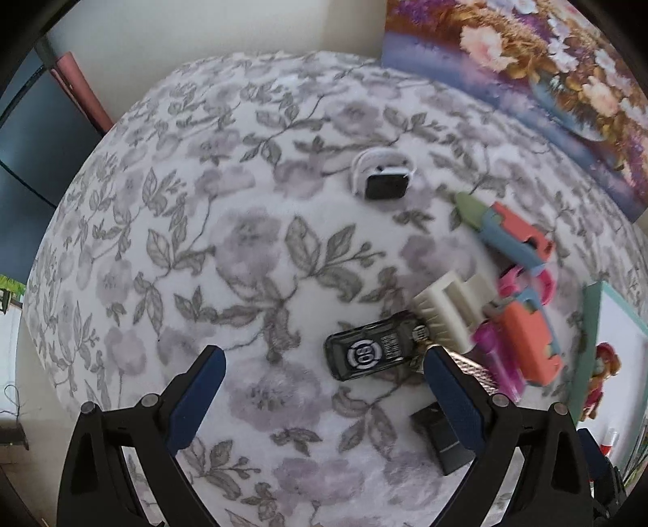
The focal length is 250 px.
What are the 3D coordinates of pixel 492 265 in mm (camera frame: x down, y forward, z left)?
(-11, 181, -148)

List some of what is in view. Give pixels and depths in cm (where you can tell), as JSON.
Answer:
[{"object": "dark cabinet", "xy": [28, 134]}, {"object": "white smartwatch", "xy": [383, 176], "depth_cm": 17.9}, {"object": "cream clip", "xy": [450, 310], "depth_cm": 14.5}, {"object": "black toy car", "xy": [374, 350], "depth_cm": 14.5}]

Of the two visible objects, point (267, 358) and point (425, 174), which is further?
point (425, 174)

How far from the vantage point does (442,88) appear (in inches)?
10.23

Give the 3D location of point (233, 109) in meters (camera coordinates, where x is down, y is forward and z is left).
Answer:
(-0.230, 0.266, 0.122)

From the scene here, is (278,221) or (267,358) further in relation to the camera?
(278,221)

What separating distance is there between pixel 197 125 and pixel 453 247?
34.7 centimetres

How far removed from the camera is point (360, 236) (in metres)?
0.196

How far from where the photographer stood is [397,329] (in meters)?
0.151

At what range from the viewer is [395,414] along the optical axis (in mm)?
155

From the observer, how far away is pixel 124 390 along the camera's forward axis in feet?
0.548

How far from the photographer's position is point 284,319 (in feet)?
0.593

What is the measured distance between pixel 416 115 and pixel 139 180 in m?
0.363

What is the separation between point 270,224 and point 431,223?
138 millimetres

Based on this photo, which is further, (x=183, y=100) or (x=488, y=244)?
(x=183, y=100)

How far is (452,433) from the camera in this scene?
0.122 metres

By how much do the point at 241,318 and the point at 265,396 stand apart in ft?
0.203

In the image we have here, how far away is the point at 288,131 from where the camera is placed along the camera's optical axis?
0.788 ft
